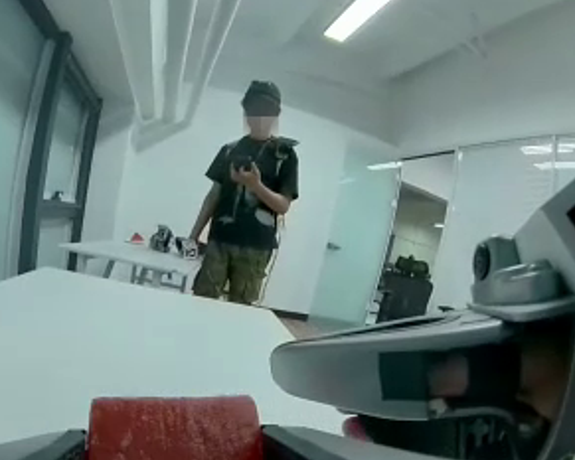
In this image, the surface at 174,196 is behind the surface at 54,277 by roughly 2.71 metres.
From the viewpoint of this photo, the surface at 406,214 is 4.35 metres away.
Between the surface at 350,85 and the surface at 157,210, the one more in the foreground is the surface at 157,210.
